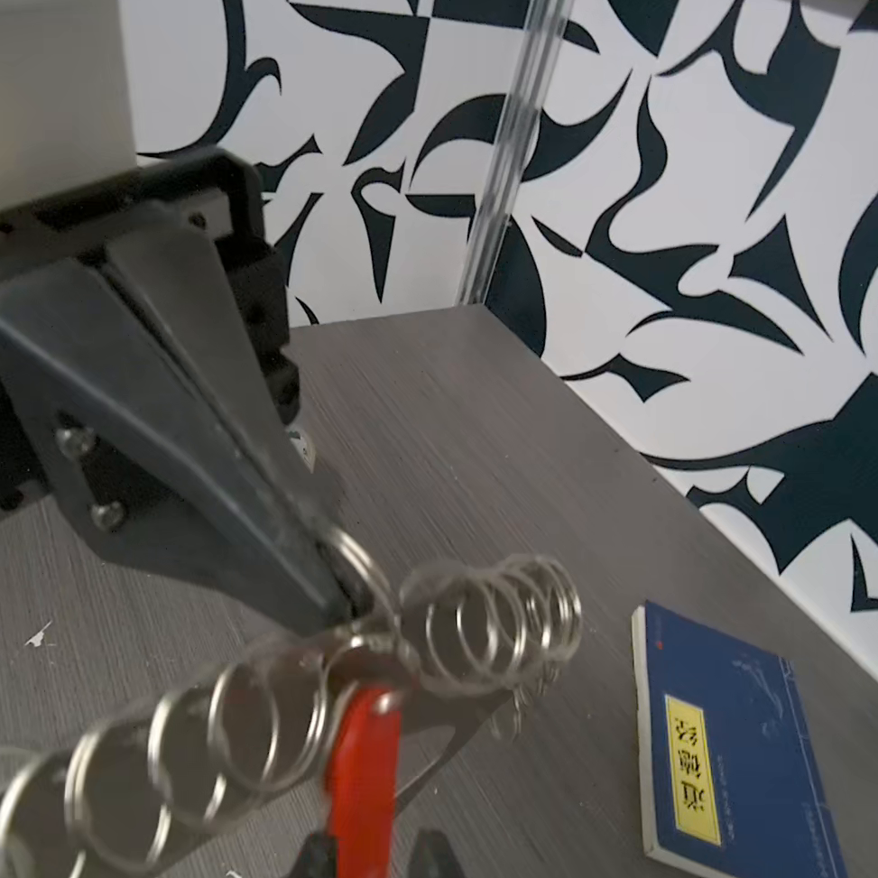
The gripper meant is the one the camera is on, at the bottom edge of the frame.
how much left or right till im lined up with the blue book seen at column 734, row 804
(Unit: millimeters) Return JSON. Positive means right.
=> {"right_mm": 238}
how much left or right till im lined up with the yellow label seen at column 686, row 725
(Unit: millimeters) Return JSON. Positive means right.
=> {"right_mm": 222}
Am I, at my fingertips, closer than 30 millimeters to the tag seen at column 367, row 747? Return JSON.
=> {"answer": true}
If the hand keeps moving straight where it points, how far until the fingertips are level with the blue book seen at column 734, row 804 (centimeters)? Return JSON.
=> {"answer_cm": 21.2}
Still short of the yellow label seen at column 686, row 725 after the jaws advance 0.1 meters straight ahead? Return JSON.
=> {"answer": true}
